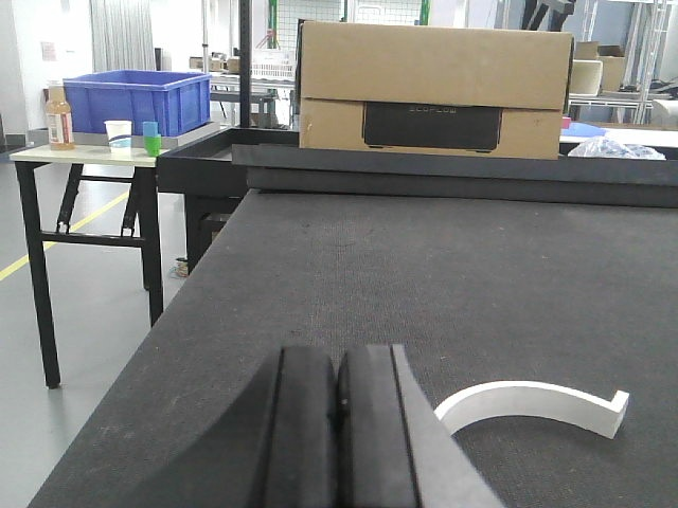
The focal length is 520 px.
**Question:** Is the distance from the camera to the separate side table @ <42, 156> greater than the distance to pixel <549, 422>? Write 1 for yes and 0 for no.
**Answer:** 1

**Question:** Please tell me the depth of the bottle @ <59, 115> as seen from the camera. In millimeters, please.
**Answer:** 1344 mm

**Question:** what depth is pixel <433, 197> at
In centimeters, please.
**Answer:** 93.0 cm

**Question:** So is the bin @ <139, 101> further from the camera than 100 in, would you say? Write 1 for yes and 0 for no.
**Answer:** 0

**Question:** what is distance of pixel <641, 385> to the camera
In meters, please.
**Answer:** 0.407 m

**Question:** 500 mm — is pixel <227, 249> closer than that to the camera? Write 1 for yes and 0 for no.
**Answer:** 0

